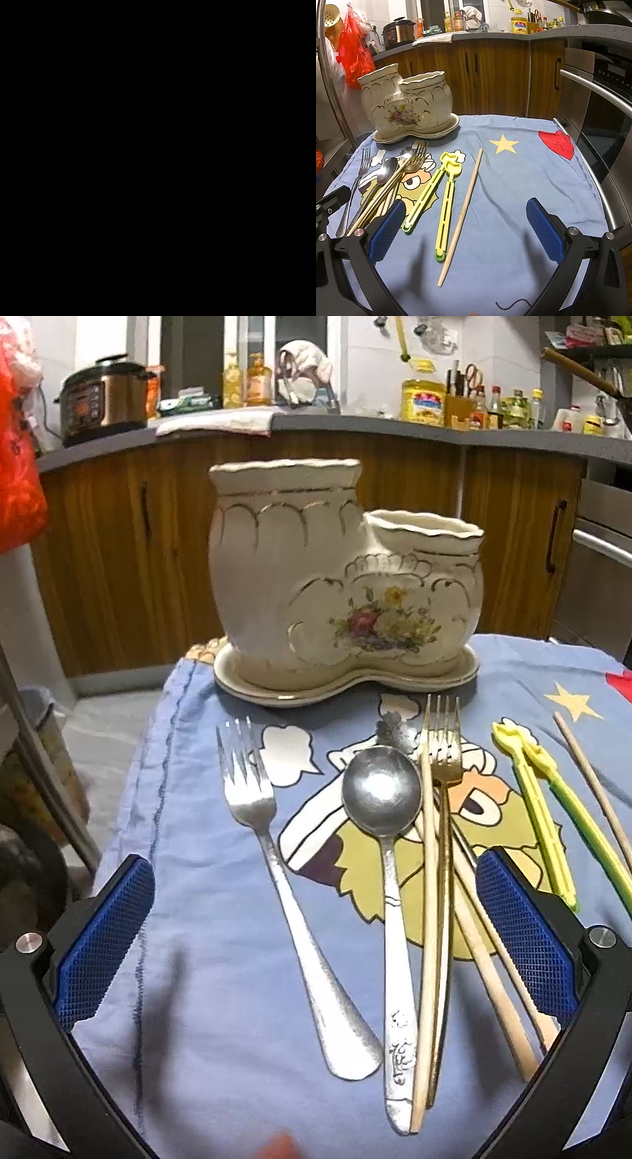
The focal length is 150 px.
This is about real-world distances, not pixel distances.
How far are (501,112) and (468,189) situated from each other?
1034mm

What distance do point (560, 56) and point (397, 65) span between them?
61.2cm

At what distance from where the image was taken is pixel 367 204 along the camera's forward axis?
16.2 centimetres

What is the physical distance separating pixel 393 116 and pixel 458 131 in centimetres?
12.6

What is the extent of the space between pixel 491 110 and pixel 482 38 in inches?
21.43

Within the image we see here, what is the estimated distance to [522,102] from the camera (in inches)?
40.82

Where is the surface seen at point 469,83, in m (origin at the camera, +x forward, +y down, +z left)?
(0.965, -0.529, 0.024)

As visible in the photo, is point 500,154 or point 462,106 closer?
point 500,154

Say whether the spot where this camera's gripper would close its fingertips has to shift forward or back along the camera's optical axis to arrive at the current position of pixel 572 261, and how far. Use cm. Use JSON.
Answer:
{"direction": "back", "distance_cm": 8.4}

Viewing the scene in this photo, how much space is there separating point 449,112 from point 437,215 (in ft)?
0.569

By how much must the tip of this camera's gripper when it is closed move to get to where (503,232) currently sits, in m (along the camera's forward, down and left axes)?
(0.009, 0.038, -0.039)

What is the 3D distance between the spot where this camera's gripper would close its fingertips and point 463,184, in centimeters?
6.3

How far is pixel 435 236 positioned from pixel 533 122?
11.27 inches

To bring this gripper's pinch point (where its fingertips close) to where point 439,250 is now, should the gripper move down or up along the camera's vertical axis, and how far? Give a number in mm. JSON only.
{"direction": "down", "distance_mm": 50}

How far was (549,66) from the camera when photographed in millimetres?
571

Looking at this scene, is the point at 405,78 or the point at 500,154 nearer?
the point at 500,154

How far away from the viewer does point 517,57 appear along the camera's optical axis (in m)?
0.816

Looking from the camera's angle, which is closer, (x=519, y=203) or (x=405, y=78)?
(x=519, y=203)

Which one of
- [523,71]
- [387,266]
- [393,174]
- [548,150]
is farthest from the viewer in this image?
[523,71]

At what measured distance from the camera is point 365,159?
0.240 metres

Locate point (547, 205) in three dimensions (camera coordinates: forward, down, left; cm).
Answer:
(15.6, 5.5, -8.7)

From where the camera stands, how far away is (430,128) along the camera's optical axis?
0.247 metres

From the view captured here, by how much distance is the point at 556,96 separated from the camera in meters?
0.570

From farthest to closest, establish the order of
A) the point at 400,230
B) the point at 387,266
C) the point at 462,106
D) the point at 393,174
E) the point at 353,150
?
the point at 462,106, the point at 353,150, the point at 393,174, the point at 400,230, the point at 387,266

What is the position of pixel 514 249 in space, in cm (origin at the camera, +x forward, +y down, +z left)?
(12.2, 8.8, -4.0)

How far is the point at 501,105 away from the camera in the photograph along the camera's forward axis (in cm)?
107.2

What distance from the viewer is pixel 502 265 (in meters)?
0.111
